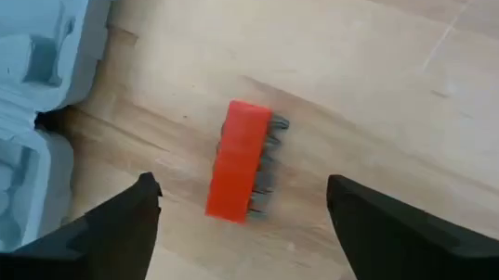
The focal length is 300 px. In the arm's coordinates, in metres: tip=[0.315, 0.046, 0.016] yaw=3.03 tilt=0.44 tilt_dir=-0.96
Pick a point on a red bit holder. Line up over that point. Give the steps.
Red bit holder: at (247, 141)
Going straight down, the gripper lands at: (256, 183)
Offset right in the picture: about -0.003 m
Offset up in the picture: about 0.017 m
Picture right, in the arm's axes = (cos(yaw), sin(yaw)) = (cos(3.03), sin(3.03)) = (-0.994, 0.111)
Picture up, in the arm's axes = (-sin(yaw), cos(yaw)) = (-0.111, -0.994)
Move = offset right * picture right + offset up * picture up = -0.003 * (-0.994, 0.111) + 0.017 * (-0.111, -0.994) = (0.001, -0.017) m
Goal = tip + move = (0.315, 0.046) + (0.001, -0.017) = (0.316, 0.029) m
Length of the move = sqrt(0.001^2 + (-0.017)^2) = 0.017 m
Already lined up (within 0.02 m)? 0.017 < 0.02, so yes
